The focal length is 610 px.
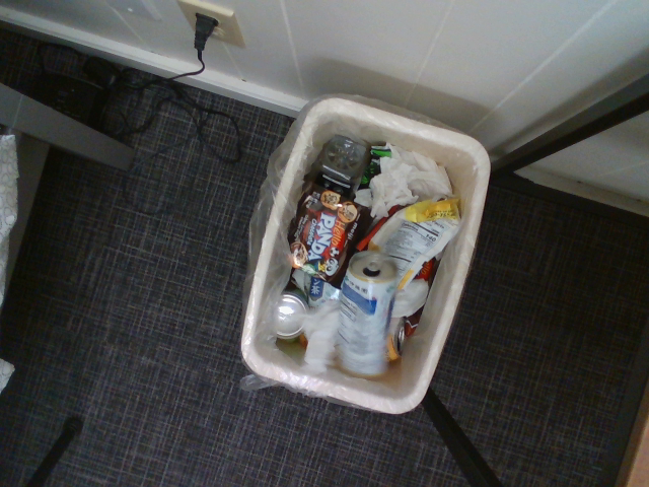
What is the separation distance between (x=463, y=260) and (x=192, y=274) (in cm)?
58.2

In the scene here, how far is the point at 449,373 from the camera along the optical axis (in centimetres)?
118.7

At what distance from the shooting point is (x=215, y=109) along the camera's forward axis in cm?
117.6

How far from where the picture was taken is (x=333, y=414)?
117.4cm

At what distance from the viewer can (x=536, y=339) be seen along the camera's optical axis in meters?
1.187

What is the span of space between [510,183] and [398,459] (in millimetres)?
565

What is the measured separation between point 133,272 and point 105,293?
0.066 metres

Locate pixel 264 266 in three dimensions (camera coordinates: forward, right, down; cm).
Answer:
(79.0, -7.9, 3.7)

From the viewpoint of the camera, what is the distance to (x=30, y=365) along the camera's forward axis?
3.881ft

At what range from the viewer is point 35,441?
1.187 metres

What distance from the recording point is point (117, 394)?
3.873 ft

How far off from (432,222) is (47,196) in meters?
0.766

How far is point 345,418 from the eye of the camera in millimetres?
1174

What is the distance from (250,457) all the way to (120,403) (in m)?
0.269

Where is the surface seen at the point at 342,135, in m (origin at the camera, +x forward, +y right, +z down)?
(0.863, 0.023, -0.144)

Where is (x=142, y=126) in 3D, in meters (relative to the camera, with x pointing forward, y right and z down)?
(1.178, -0.349, -0.212)

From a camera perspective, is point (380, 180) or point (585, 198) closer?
point (380, 180)

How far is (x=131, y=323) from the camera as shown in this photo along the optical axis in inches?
46.40

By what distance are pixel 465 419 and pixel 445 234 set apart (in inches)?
20.84

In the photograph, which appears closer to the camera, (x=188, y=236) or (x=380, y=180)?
(x=380, y=180)

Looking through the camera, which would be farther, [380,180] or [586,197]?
[586,197]
